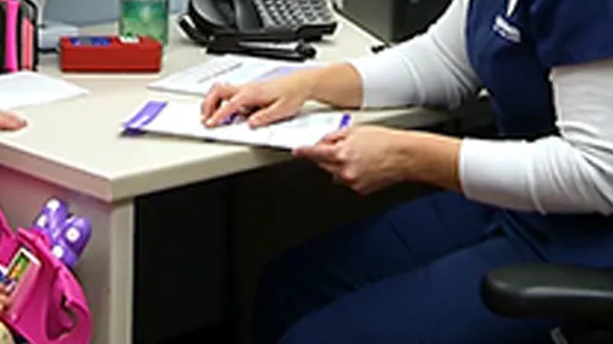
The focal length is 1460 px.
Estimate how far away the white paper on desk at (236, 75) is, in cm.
209.8
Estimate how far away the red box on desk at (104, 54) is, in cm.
212.9
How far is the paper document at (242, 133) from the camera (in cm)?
181.6
